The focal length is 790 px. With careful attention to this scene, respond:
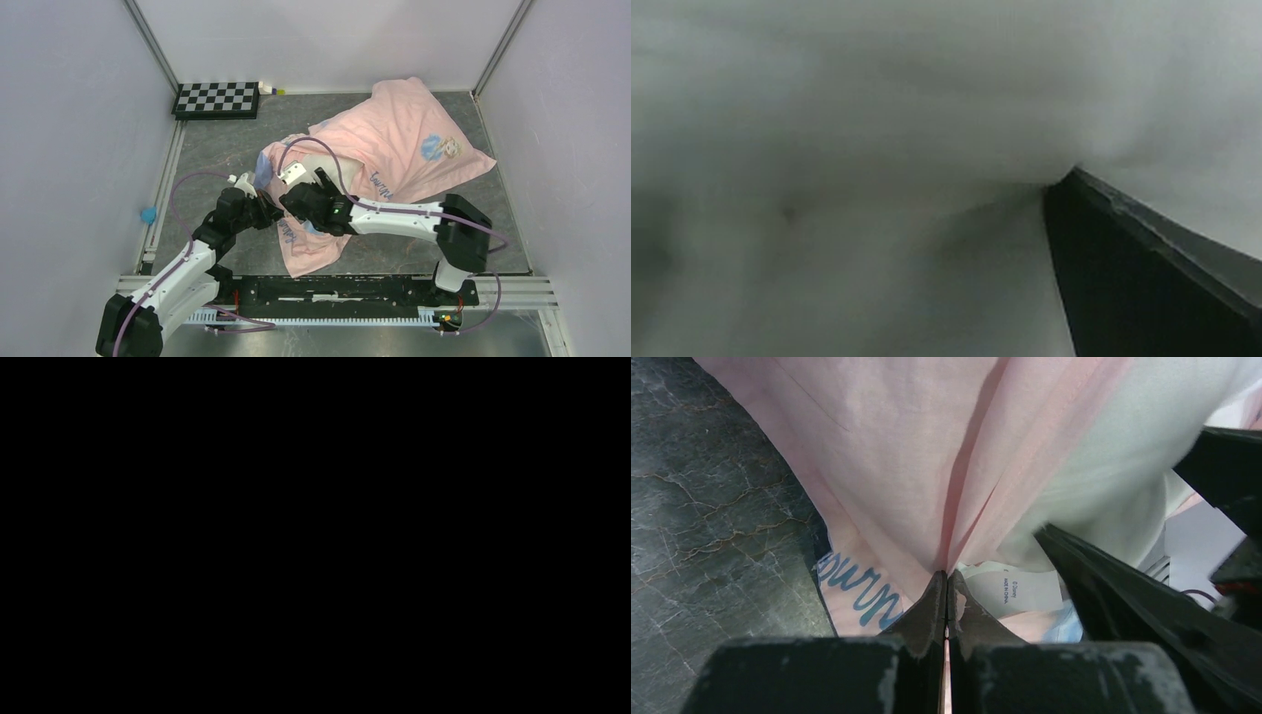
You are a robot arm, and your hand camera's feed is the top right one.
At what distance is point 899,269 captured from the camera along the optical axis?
152 mm

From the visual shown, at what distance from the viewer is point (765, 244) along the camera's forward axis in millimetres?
149

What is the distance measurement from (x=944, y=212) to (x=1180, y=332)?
0.06 metres

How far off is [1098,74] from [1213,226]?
0.123 ft

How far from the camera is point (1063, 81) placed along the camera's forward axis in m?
0.14

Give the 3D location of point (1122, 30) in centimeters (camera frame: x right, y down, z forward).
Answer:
(3.0, -2.6, 14.4)

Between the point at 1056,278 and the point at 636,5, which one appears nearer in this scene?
the point at 636,5

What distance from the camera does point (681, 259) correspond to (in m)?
0.15

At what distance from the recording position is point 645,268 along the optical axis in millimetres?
149

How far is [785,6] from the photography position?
0.444 feet

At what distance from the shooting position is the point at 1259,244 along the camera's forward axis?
0.16m

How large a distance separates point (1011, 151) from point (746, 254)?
54 millimetres

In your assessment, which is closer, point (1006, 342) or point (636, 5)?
point (636, 5)

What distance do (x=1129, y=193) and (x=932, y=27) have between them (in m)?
0.05

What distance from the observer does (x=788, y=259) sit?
150mm

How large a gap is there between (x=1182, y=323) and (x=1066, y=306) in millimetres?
46

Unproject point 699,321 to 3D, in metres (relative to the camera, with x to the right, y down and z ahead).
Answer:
(-0.048, 0.028, 0.152)

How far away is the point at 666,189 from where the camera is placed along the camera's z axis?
144 millimetres

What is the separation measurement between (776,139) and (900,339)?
0.149ft

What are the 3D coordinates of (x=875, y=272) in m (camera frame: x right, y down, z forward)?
(-0.014, 0.017, 0.152)
